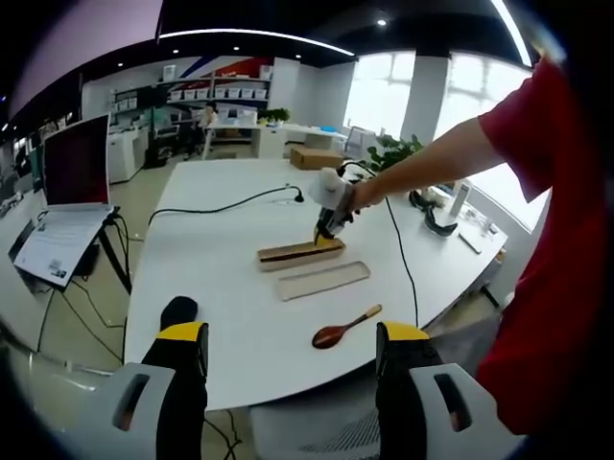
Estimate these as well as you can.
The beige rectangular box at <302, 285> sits 0.44 m from the camera.
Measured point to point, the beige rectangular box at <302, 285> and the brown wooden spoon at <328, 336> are 0.14 m apart.
